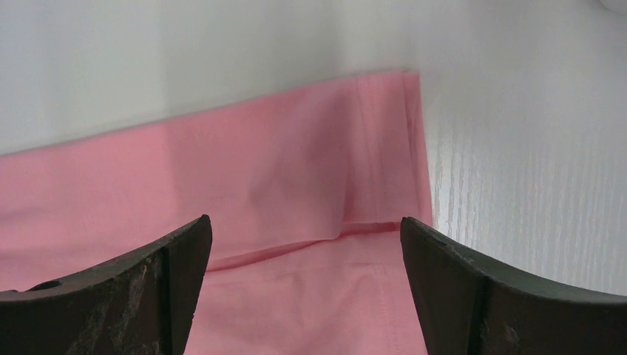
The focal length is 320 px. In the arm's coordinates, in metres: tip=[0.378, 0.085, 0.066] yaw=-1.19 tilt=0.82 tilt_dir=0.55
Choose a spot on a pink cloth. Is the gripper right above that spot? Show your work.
Pink cloth: at (296, 163)
Where the gripper would land: (320, 208)
Offset right in the picture ~ -0.014 m
Offset up in the picture ~ 0.028 m
Picture right, in the arm's axes = (cos(yaw), sin(yaw)) = (cos(-1.19), sin(-1.19)) = (0.372, -0.928)
Picture up, in the arm's axes = (-sin(yaw), cos(yaw)) = (0.928, 0.372)
Move = offset right * picture right + offset up * picture up = -0.014 * (0.372, -0.928) + 0.028 * (0.928, 0.372) = (0.021, 0.023) m
Goal = tip + move = (0.378, 0.085) + (0.021, 0.023) = (0.399, 0.108) m
Distance to move = sqrt(0.021**2 + 0.023**2) = 0.031 m
Lined up (within 0.02 m)? 0.031 >= 0.02, so no
